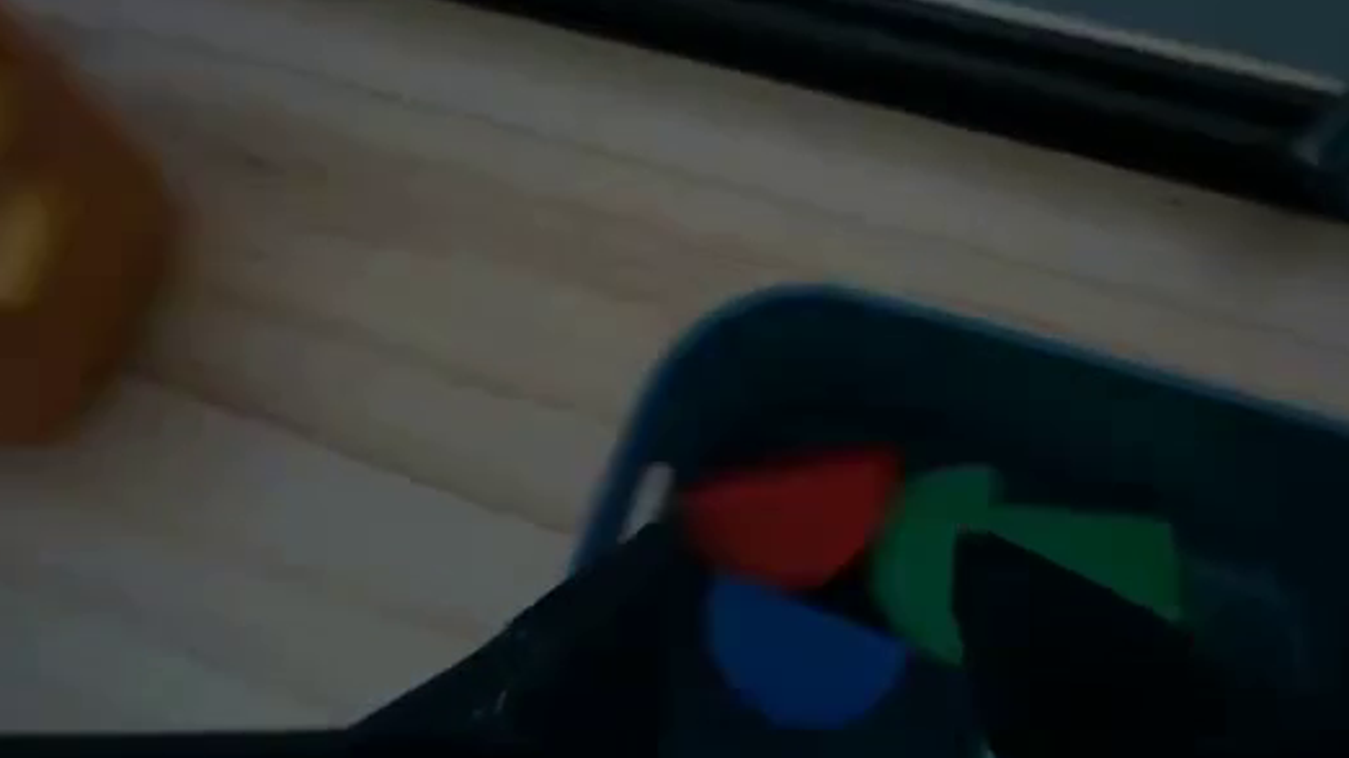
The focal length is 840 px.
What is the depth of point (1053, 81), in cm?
20.1
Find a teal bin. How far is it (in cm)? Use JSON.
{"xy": [767, 320], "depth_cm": 14.6}
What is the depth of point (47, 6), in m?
0.252
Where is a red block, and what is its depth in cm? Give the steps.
Pixel: (793, 514)
Endpoints: (695, 546), (889, 502)
Size in the image = sqrt((889 - 695)^2 + (546 - 502)^2) = 199 px
Real size ≈ 3.9 cm
Depth = focal length * real size / size in the image = 840 * 3.9 / 199 = 16.5 cm
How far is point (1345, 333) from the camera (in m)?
0.195
